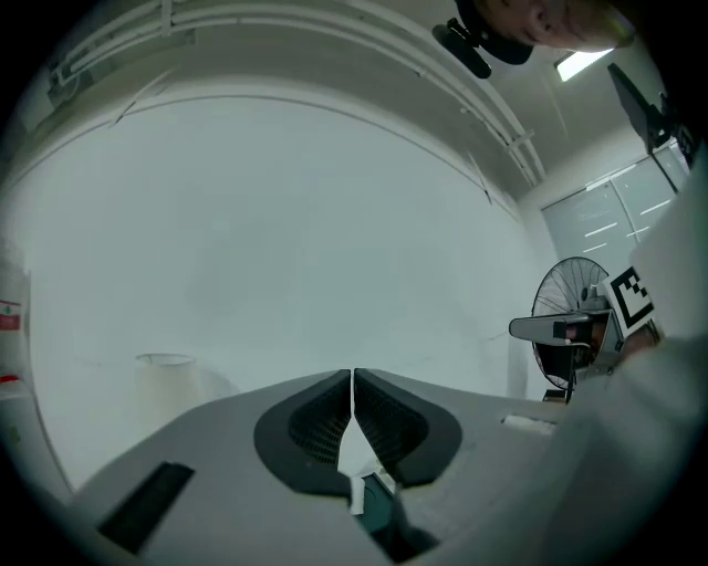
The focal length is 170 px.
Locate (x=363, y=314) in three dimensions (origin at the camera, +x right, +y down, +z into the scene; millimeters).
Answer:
(26, 87, 439)

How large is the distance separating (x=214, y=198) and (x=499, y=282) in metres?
1.33

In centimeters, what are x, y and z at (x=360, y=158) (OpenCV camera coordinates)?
(2.7, -50.7, 59.3)

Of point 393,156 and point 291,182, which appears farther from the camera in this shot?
point 393,156

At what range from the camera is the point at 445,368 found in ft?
1.62

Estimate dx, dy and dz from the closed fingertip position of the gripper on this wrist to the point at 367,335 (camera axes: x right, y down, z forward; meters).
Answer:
(0.030, 0.089, 0.319)

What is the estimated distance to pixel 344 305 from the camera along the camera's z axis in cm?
42.7

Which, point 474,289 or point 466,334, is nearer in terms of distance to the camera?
point 466,334

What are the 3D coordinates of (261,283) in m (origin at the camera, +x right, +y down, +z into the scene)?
(-0.216, 0.004, 0.363)

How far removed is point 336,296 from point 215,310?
0.958 feet

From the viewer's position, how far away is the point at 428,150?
86.0 cm

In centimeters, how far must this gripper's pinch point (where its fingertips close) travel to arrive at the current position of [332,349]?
30.4

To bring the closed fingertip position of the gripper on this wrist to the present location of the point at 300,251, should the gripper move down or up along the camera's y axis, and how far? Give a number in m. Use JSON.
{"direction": "up", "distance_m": 0.133}

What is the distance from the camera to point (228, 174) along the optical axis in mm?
383

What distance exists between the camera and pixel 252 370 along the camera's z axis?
309mm

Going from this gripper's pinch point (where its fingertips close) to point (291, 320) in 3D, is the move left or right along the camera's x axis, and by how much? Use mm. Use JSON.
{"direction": "left", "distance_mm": 152}

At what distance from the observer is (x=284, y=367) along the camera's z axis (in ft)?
1.11

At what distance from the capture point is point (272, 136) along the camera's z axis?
46.9cm

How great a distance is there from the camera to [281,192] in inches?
17.09

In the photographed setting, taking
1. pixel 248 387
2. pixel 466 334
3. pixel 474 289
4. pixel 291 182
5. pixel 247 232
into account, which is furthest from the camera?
pixel 474 289

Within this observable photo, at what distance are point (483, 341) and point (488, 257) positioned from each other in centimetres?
48.4

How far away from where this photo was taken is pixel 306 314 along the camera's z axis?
1.267 ft

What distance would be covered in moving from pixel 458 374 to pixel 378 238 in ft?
1.87

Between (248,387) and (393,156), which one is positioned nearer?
(248,387)

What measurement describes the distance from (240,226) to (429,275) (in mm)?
610

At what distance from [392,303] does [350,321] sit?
141mm

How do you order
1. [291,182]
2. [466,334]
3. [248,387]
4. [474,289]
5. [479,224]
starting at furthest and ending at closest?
[479,224] > [474,289] > [466,334] > [291,182] > [248,387]
